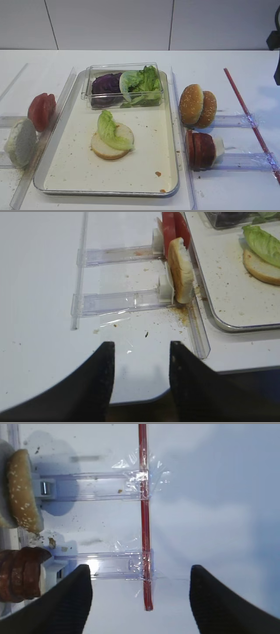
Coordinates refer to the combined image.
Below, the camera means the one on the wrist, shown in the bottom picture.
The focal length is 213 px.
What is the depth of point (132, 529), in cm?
28.6
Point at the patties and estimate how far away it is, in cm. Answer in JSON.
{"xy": [19, 572], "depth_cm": 23.4}
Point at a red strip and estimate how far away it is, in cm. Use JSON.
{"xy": [144, 511], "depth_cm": 28.4}
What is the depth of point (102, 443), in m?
0.274
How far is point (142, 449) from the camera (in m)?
0.274
